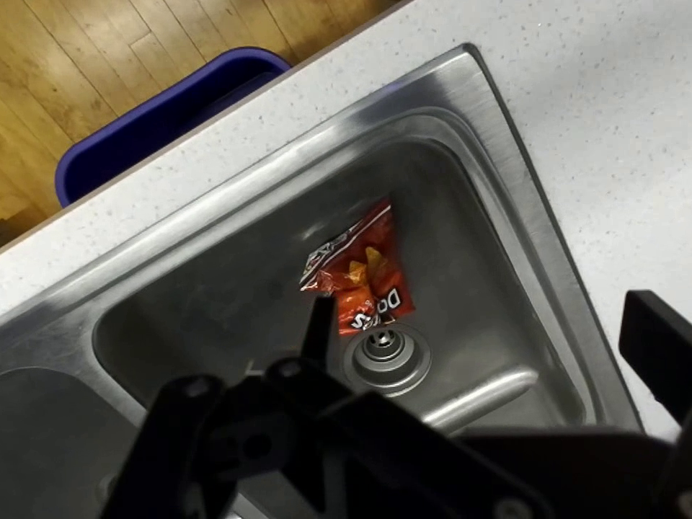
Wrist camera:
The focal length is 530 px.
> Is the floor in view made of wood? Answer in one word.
Yes
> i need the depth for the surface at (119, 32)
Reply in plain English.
It's 114.0 cm away.
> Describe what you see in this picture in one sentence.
A red Doritos bag lies near the drain in a stainless-steel sink set in a white speckled countertop, with a blue bin on the wooden floor beyond and dark gripper parts in the foreground.
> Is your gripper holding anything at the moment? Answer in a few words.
No, nothing visible
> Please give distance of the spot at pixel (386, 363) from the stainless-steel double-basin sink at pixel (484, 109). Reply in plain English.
I'd say 39.7 cm.
